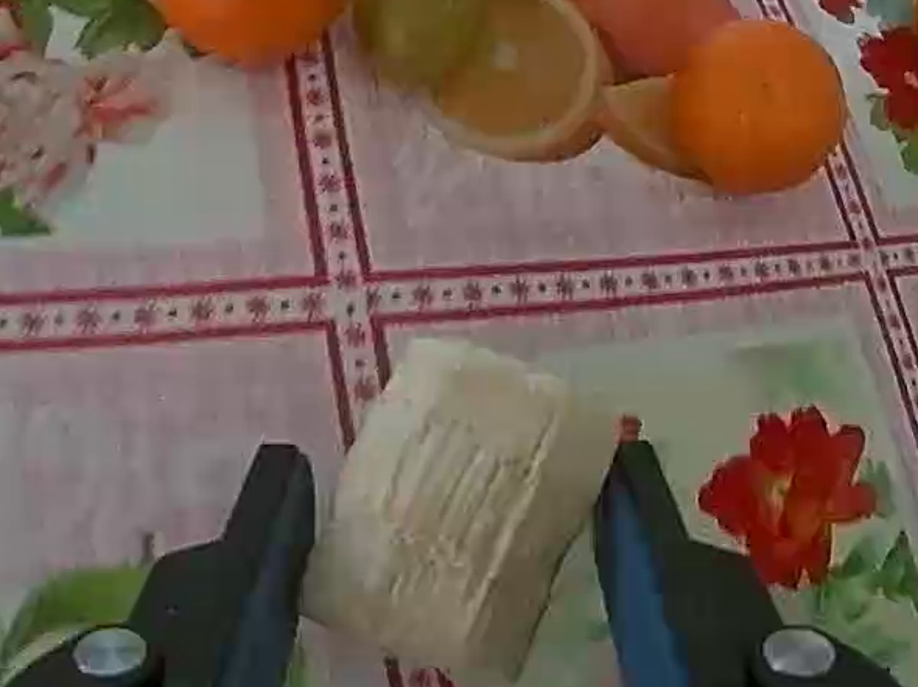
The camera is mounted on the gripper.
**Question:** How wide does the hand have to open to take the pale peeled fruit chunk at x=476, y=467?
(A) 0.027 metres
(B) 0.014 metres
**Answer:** A

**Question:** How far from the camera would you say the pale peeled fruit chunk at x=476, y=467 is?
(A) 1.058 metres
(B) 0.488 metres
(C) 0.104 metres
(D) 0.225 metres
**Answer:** C

